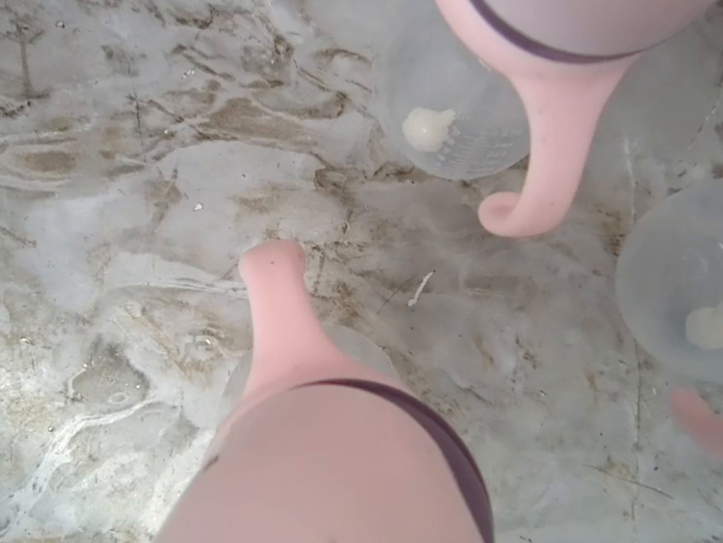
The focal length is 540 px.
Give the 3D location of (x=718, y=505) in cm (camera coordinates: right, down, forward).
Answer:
(16.9, 10.4, 26.6)

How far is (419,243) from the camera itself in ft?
0.843

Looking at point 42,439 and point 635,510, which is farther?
point 635,510

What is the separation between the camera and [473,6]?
13.1cm

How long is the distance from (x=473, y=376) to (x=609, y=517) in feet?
0.295

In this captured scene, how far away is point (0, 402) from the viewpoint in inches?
9.31

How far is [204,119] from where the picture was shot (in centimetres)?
24.9

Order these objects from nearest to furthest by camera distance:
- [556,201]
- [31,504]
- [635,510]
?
[556,201] → [31,504] → [635,510]

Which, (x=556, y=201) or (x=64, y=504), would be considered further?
(x=64, y=504)

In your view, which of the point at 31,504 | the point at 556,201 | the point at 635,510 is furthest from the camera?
the point at 635,510

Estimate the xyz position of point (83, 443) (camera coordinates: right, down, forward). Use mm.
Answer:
(-131, 75, 239)

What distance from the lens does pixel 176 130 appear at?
248 millimetres

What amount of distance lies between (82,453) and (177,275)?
90 mm

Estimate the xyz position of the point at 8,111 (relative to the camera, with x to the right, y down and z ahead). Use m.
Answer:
(-0.167, -0.070, 0.241)

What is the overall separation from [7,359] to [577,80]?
0.255 metres

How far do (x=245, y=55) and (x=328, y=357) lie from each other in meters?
0.168

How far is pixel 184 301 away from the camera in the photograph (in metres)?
0.246

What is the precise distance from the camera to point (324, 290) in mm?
252

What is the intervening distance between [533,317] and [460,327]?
0.035 metres

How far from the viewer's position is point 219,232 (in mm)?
248

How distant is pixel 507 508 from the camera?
0.842 feet

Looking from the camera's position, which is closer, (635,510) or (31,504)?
(31,504)
